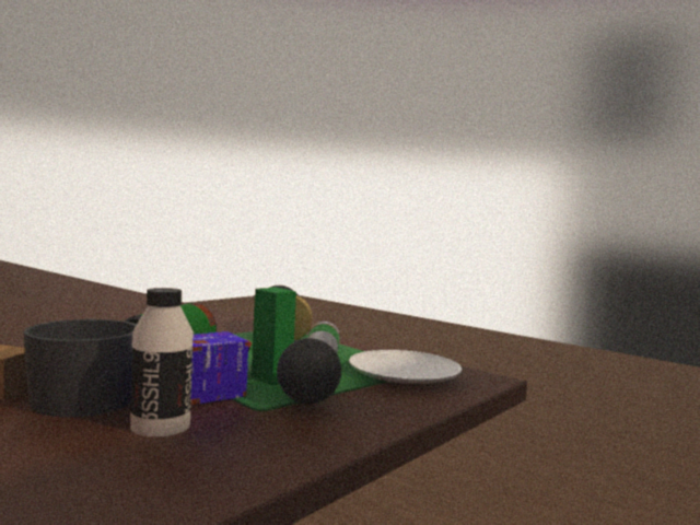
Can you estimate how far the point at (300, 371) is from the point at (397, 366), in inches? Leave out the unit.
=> 9
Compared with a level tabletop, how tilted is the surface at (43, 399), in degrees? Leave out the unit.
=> 85
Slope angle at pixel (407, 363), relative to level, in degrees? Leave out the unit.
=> 1
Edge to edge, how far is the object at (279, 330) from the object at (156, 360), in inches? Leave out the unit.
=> 5
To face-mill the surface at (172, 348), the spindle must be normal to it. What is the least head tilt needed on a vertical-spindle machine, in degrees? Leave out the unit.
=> 90
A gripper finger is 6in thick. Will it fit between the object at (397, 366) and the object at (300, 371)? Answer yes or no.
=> no
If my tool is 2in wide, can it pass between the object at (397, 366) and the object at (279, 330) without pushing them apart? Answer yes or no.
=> yes
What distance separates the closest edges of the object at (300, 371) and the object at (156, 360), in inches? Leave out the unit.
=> 4
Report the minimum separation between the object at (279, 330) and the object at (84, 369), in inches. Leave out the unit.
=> 5
